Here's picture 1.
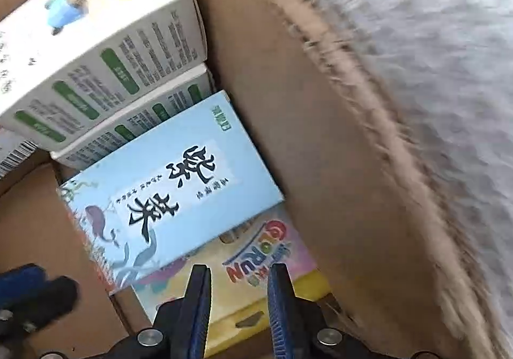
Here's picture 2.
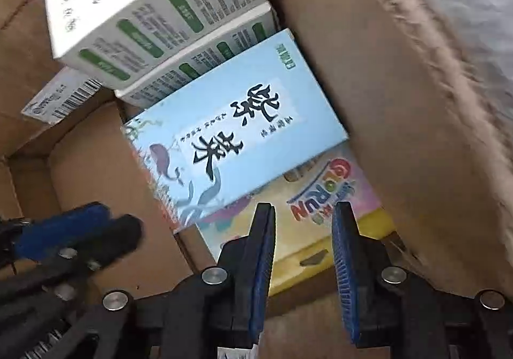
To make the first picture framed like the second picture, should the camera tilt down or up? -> down
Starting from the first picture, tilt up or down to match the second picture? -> down
